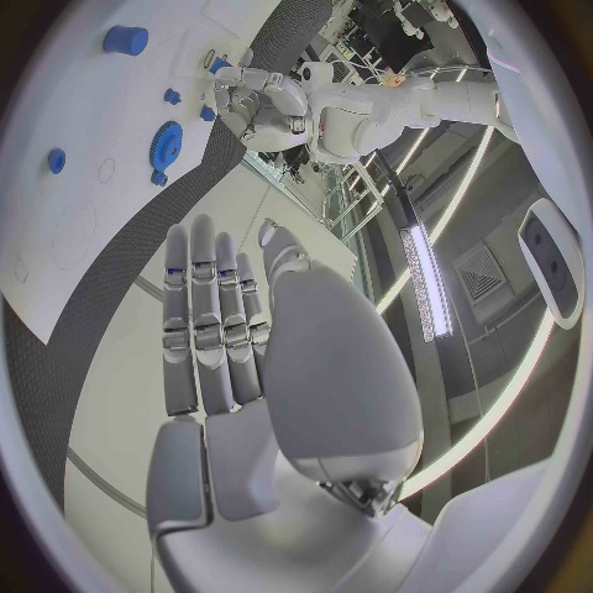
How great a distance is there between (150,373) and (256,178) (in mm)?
1313

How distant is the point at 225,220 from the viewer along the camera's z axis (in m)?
1.184

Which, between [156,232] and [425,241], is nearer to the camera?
[156,232]

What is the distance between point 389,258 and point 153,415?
3267 millimetres

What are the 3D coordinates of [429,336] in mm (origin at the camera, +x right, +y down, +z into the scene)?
(487, 114, 465)

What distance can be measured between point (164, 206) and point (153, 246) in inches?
3.37

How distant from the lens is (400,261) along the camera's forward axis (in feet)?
7.615

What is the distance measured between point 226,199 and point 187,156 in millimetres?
1035

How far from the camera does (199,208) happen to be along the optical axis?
103.8 centimetres

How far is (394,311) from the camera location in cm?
228.6

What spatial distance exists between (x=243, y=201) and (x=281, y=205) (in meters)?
0.303

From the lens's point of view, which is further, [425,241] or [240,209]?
[240,209]

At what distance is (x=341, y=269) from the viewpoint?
57.48 inches

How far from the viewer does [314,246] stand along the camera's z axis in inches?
54.99

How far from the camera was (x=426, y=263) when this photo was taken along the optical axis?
20.05 inches

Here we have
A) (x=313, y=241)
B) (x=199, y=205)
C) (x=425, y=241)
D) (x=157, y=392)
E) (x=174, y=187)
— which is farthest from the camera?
(x=313, y=241)

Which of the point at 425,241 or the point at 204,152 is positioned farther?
the point at 425,241

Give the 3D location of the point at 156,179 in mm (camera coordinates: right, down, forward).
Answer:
(-204, -142, 181)

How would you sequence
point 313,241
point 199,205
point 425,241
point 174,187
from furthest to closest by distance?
point 313,241
point 199,205
point 425,241
point 174,187

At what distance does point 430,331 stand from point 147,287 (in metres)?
1.217

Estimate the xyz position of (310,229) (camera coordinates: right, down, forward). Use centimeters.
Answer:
(16.6, -45.3, 136.4)

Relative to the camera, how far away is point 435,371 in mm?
1569

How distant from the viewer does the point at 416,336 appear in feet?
6.297
